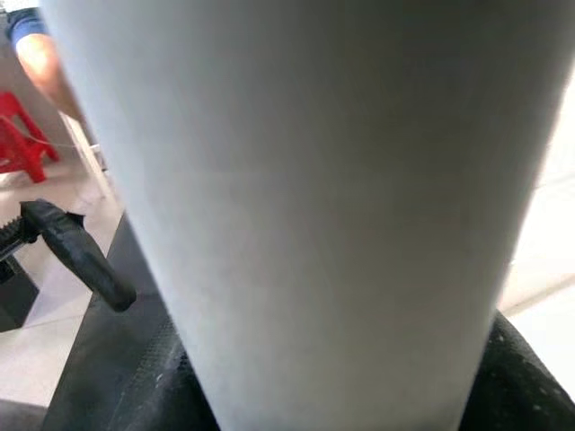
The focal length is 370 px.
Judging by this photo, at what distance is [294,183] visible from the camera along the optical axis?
40mm

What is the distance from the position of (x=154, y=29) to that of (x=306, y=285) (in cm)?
3.3

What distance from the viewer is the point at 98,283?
0.176m

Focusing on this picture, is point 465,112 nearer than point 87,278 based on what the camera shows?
Yes

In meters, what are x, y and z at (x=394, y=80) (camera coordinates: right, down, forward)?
(0.010, -0.013, 0.035)

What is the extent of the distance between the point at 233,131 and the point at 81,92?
0.063 ft

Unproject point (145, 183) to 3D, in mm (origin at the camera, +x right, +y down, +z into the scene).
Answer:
(-17, -4, 44)

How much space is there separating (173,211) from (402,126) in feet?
0.093

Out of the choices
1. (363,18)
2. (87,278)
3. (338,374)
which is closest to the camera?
(363,18)

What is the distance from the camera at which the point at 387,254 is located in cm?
4.4

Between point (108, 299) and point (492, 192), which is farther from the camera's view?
point (108, 299)

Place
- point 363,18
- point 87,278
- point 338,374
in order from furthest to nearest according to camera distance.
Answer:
1. point 87,278
2. point 338,374
3. point 363,18

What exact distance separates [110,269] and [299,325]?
162 millimetres

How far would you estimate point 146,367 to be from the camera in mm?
62

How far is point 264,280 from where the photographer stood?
47 mm

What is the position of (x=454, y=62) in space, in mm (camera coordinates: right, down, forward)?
(16, -14, 34)

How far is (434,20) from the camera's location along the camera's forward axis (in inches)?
1.27

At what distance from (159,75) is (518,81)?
36mm

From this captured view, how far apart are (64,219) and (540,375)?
19.5 cm

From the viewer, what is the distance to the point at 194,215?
44 millimetres

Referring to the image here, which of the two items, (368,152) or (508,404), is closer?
(368,152)

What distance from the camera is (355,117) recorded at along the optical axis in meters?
0.036

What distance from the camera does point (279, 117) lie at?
1.43 inches
